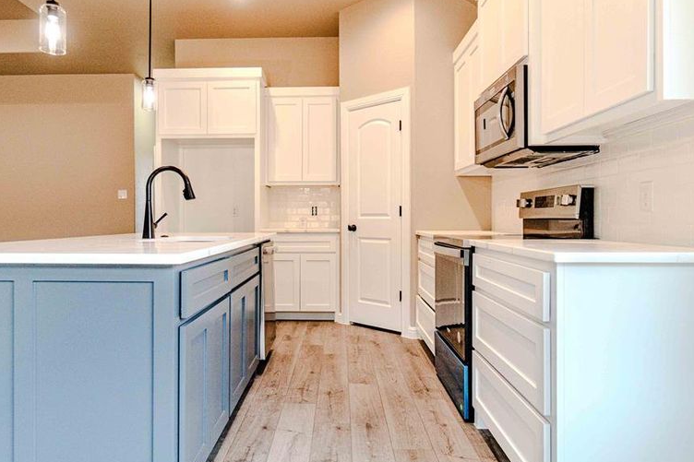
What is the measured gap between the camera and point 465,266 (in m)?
2.22

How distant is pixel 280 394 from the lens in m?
2.50

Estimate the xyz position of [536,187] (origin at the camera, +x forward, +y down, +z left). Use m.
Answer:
(2.92, -0.28, -1.22)

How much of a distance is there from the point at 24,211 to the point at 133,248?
5.96 metres

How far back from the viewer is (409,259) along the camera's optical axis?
3.79 metres

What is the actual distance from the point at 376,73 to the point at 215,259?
9.39 feet

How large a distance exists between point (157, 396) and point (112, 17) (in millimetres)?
4462

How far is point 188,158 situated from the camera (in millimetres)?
4794

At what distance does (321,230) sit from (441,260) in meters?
1.87

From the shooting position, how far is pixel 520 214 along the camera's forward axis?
2.81 m

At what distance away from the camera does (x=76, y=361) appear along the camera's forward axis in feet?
4.33

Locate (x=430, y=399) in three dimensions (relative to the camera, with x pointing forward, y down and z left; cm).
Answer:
(247, 92, -45)

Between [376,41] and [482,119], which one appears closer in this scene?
[482,119]

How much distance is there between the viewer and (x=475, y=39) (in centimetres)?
310

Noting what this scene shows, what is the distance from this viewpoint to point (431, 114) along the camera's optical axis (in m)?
3.79

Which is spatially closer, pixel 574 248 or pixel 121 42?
pixel 574 248

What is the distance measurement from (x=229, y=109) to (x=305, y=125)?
78cm

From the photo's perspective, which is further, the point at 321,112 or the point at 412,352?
the point at 321,112

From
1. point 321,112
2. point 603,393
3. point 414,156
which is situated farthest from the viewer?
point 321,112

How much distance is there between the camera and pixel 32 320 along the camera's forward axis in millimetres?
1307

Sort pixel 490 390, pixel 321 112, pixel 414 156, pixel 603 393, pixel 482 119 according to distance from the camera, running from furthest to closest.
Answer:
pixel 321 112 → pixel 414 156 → pixel 482 119 → pixel 490 390 → pixel 603 393

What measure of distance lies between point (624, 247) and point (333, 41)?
4046 millimetres

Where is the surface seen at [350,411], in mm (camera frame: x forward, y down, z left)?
(2291, 925, -14)
